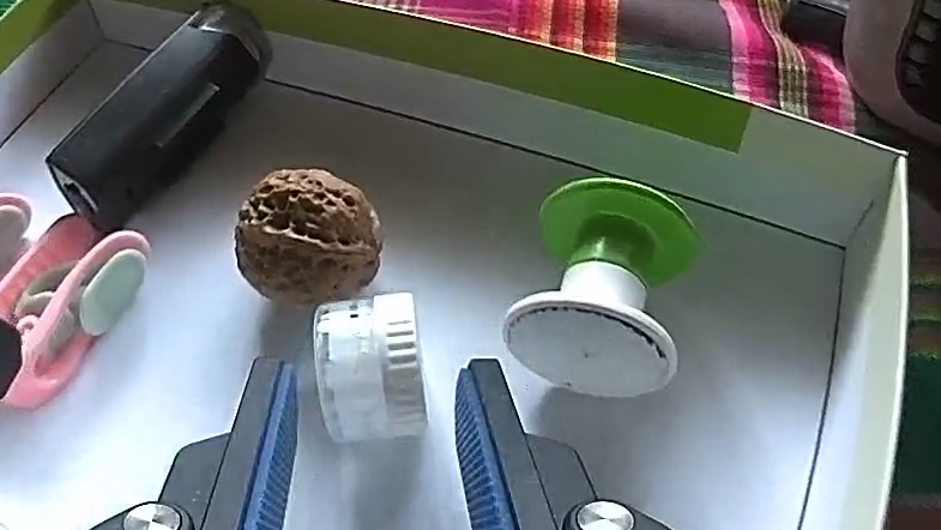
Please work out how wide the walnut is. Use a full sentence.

The span of the walnut from edge to edge is 3.0 cm.

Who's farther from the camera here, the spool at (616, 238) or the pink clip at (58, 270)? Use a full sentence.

Given the spool at (616, 238) and the pink clip at (58, 270), the farther one from the lens is the pink clip.

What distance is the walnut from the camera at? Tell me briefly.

The camera is separated from the walnut by 14.6 cm.

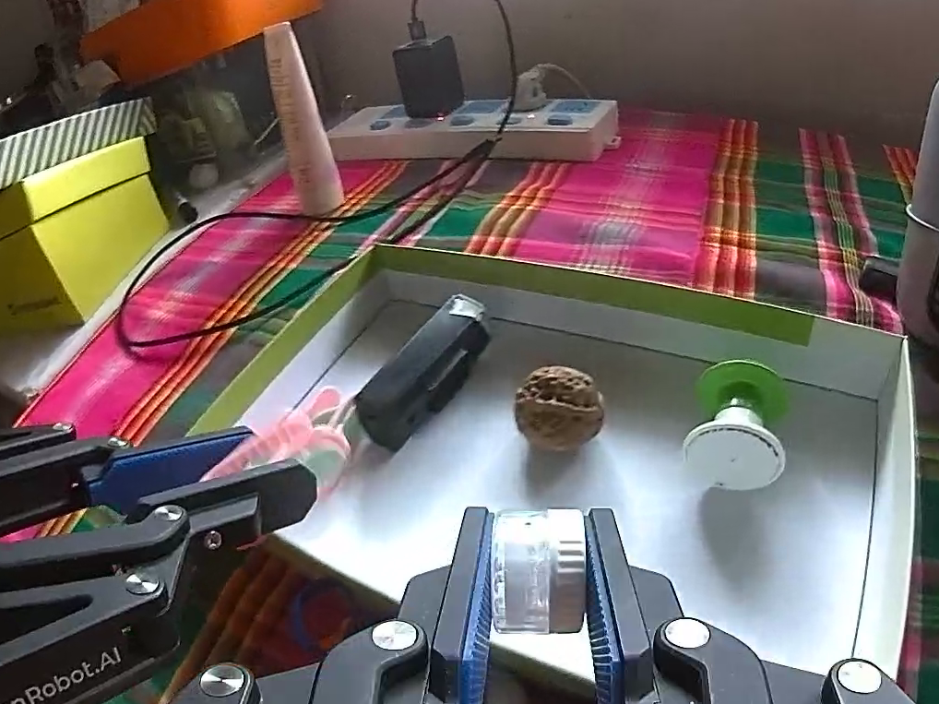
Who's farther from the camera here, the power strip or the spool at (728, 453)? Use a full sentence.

Given the power strip and the spool at (728, 453), the farther one from the lens is the power strip.

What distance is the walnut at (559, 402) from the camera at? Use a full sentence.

The camera is separated from the walnut at (559, 402) by 18.9 cm.

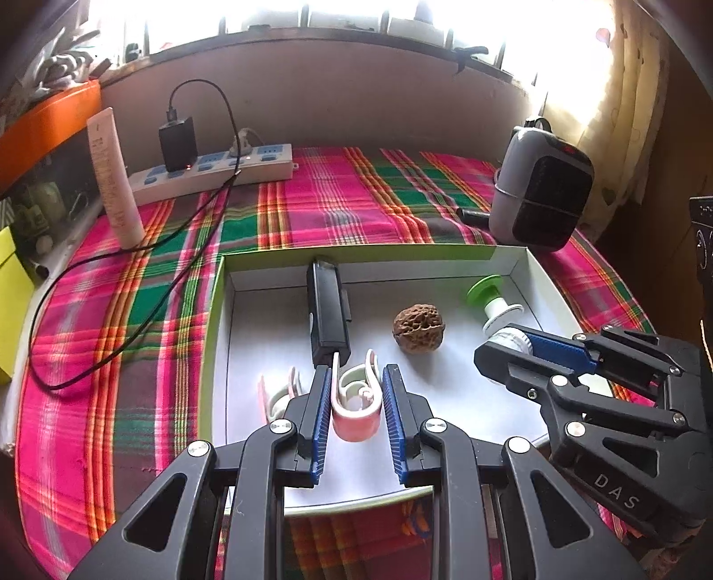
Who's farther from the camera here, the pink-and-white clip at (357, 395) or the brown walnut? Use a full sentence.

Given the pink-and-white clip at (357, 395) and the brown walnut, the farther one from the lens is the brown walnut.

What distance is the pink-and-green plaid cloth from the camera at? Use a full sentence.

The camera is separated from the pink-and-green plaid cloth by 12.0 cm.

